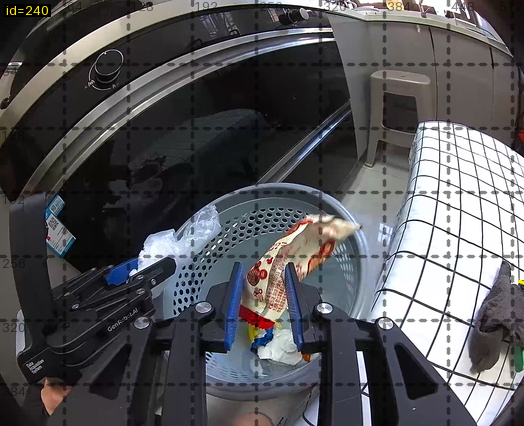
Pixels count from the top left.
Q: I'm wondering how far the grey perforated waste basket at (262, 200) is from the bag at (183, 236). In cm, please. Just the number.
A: 13.4
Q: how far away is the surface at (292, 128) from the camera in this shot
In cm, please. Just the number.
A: 44.2
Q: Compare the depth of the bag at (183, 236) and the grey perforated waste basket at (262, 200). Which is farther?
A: grey perforated waste basket
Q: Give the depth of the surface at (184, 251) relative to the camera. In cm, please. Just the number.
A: 18.6
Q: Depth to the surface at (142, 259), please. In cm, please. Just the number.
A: 17.8
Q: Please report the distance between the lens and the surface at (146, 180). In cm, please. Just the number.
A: 26.4
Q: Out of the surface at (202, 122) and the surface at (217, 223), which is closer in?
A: surface at (217, 223)
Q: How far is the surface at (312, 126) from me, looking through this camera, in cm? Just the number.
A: 49.3
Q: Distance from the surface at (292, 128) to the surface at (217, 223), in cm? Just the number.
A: 35.2
